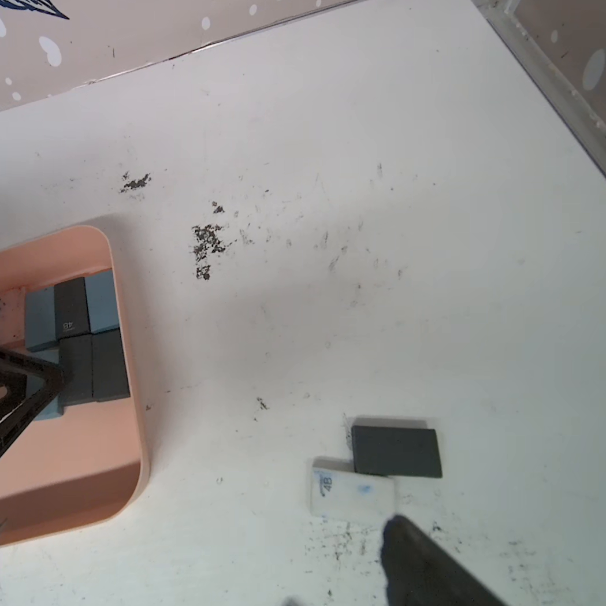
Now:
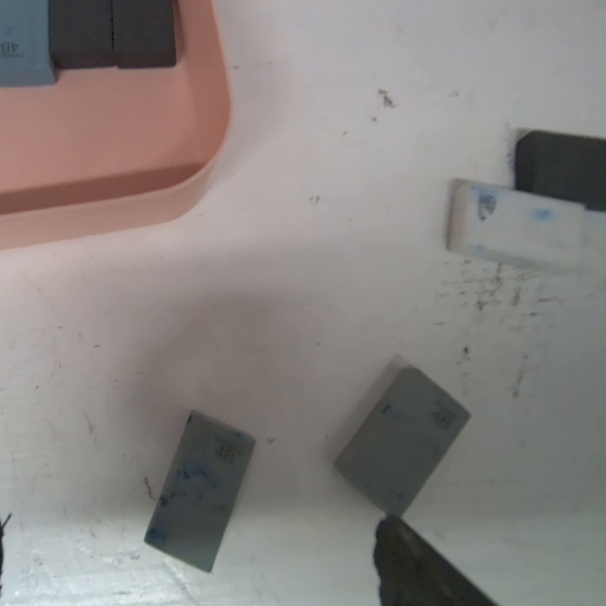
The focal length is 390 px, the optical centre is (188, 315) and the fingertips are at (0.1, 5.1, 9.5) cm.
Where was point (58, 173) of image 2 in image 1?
[62, 475]
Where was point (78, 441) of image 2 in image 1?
out of view
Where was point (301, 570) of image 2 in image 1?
out of view
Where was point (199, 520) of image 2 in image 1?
out of view
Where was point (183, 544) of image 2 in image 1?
out of view
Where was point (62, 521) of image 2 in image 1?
out of view
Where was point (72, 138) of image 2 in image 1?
[72, 451]
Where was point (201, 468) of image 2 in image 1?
out of view
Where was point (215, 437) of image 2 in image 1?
out of view
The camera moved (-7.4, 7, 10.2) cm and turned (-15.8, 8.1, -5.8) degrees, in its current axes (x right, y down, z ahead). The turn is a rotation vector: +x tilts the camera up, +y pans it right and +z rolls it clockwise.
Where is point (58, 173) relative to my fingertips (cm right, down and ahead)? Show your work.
In image 1: (62, 475)
Lens distortion: small, but non-square pixels can throw off triangulation
Estimated depth ~ 15.8 cm
Right of the camera ~ -5.3 cm
Down from the camera ~ -5.4 cm
Offset = (right, down, depth) - fingertips = (-5.3, -5.4, 15.8) - (0.1, 5.1, 9.5) = (-5.4, -10.5, 6.3) cm
Between the fingers? no
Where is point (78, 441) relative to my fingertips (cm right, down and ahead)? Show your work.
In image 1: out of view, so can't triangulate
Estimated depth ~ 14.6 cm
Right of the camera ~ -4.2 cm
Down from the camera ~ 4.4 cm
Offset = (right, down, depth) - fingertips = (-4.2, 4.4, 14.6) - (0.1, 5.1, 9.5) = (-4.3, -0.7, 5.1) cm
Between the fingers? no
